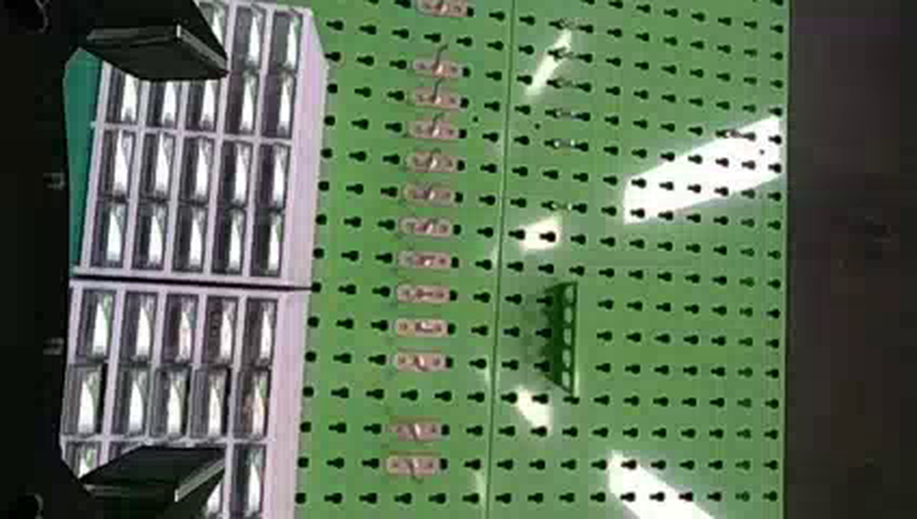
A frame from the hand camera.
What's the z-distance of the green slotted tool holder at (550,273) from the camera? ~739 mm
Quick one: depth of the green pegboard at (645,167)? ~757 mm
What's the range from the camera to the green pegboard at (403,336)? ~687 mm
